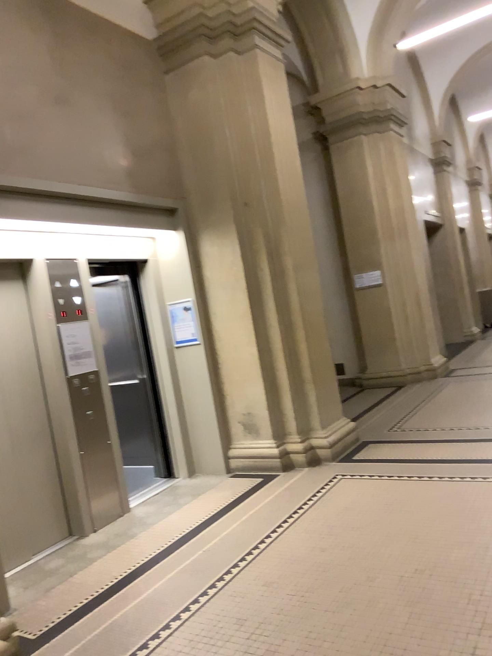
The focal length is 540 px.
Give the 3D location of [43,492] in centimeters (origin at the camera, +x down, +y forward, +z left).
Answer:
(130, 413, 153)

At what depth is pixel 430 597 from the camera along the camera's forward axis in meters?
2.57

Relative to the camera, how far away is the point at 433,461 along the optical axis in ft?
14.7

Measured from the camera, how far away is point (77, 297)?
4.47 m

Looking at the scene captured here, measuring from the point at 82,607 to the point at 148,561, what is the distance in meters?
0.56

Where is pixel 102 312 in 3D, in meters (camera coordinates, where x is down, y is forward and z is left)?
(-0.07, 4.75, 1.24)

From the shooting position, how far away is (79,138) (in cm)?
423

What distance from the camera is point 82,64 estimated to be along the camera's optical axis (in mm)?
4363

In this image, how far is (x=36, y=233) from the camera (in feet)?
13.5

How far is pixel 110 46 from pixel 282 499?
4050 millimetres

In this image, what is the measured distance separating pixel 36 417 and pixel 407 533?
280 centimetres

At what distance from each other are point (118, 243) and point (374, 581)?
135 inches

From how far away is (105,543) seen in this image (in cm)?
398

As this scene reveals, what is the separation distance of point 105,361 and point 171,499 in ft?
4.33

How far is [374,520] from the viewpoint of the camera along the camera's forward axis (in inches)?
139

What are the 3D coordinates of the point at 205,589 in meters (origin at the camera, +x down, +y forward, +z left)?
(1.48, 3.00, 0.22)

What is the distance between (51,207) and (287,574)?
9.69 ft

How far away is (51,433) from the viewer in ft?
14.0
